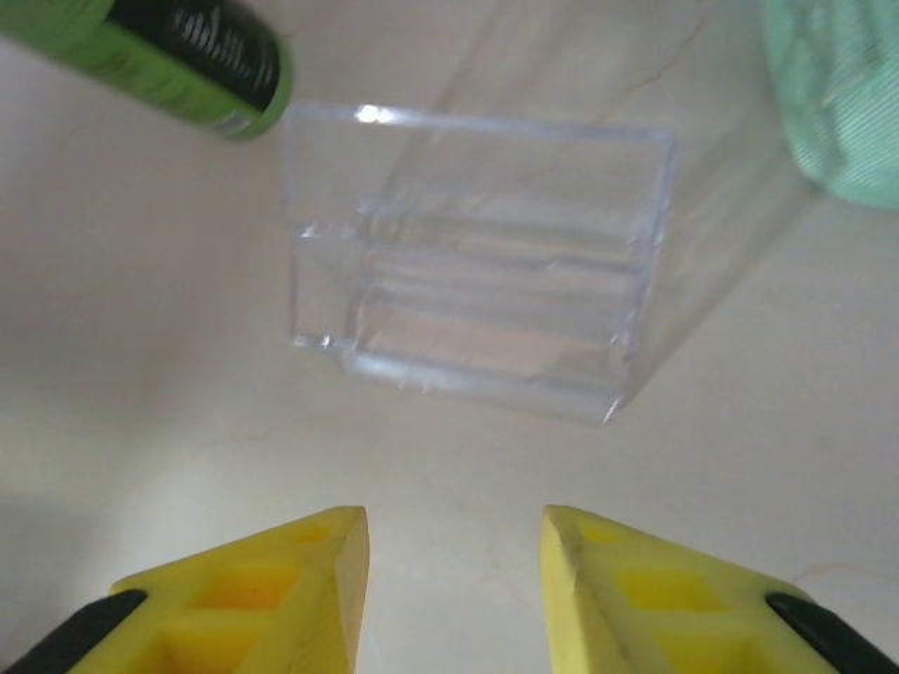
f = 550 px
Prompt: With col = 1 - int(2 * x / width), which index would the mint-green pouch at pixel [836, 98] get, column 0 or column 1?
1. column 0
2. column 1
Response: 1

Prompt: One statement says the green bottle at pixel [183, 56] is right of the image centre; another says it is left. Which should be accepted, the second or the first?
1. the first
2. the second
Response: 2

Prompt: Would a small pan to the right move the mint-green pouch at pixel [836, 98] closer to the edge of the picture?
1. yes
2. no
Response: 2

